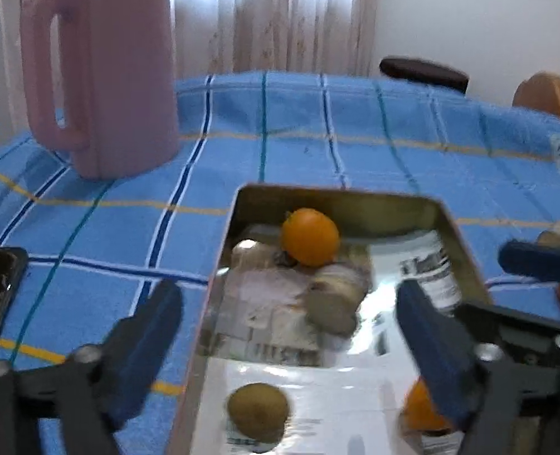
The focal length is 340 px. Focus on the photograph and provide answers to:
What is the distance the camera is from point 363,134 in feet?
1.327

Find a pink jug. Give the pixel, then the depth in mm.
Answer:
[102, 71], 262 mm

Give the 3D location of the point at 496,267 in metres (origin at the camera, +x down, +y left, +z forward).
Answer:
(0.036, -0.173, 0.233)

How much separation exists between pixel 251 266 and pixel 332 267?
61mm

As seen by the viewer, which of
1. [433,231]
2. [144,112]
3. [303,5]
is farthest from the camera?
[303,5]

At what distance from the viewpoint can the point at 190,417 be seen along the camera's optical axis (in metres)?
0.129

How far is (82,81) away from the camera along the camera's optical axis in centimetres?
26.0

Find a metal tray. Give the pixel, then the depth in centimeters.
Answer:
(385, 212), 24.0 centimeters

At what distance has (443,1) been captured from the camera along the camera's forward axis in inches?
73.14

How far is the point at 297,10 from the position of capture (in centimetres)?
143.2

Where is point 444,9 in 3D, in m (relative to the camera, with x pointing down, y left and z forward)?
(-1.557, -1.205, 1.885)

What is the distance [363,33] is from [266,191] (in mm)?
2338

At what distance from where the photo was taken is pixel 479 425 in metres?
0.051

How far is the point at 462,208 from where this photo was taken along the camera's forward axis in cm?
29.9

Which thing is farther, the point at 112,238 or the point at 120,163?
the point at 120,163

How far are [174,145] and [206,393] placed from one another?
0.924 feet

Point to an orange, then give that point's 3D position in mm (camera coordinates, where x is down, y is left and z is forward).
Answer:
[310, 236], at (6, -19, 214)

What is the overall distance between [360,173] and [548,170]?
1.013 feet

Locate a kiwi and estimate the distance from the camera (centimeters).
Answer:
[257, 409], 13.2 centimeters

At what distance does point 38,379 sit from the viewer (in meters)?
0.062

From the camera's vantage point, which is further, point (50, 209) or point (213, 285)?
point (50, 209)
